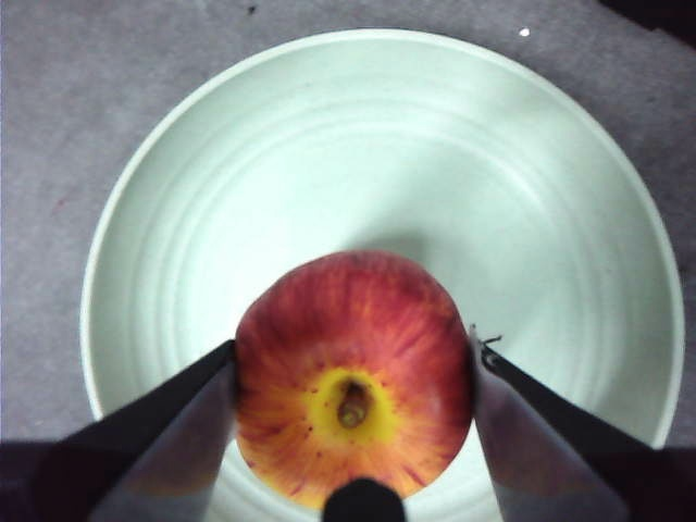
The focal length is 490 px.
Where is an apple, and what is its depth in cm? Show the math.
Location: (353, 358)
Opposite edges: (240, 382), (469, 375)
Size in pixels = sqrt((469 - 240)**2 + (382 - 375)**2) = 229 px
Real size ~ 5.6 cm
Distance from the camera = focal length * real size / size in pixels = 490 * 5.6 / 229 = 12.0 cm
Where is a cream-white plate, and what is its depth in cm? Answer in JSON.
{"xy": [419, 146], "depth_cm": 18.6}
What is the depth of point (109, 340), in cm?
17.7
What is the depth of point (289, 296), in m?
0.12
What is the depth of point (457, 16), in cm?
19.2
